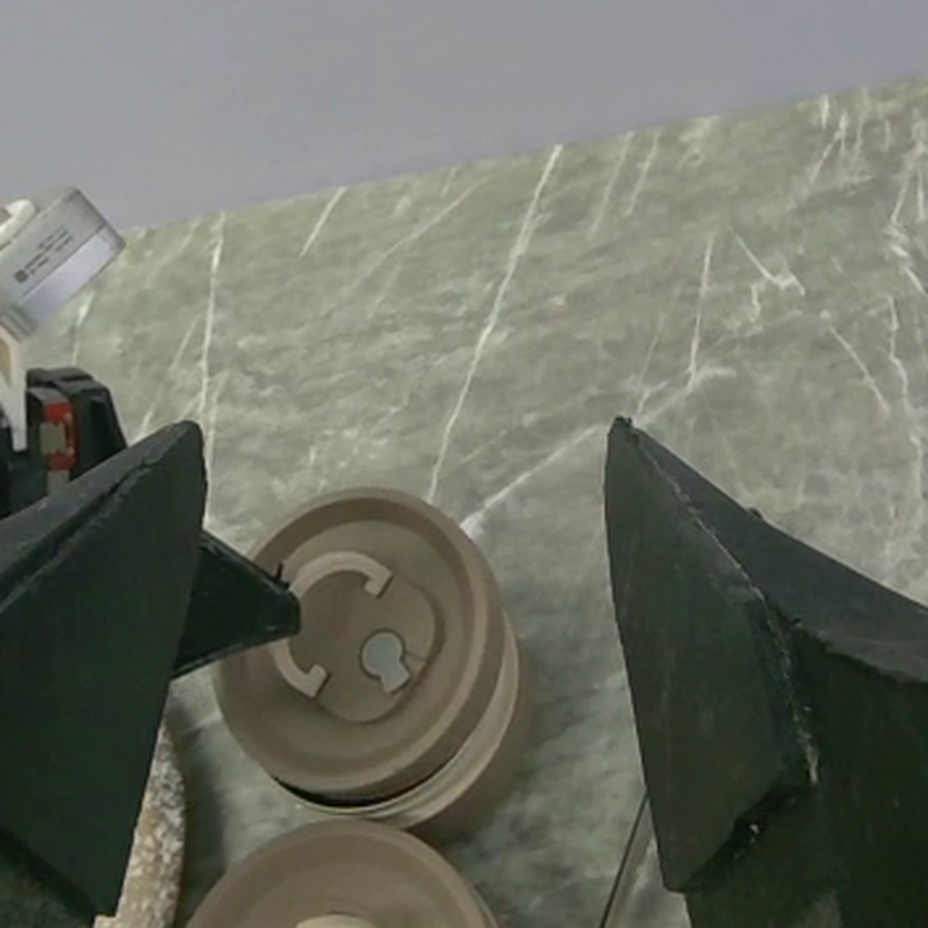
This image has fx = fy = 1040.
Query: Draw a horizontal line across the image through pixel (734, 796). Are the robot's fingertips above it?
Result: Yes.
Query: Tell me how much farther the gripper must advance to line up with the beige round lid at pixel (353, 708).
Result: 53mm forward.
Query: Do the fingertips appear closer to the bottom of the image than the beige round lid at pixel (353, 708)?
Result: No.
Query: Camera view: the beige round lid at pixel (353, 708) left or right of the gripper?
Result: Left, I think.
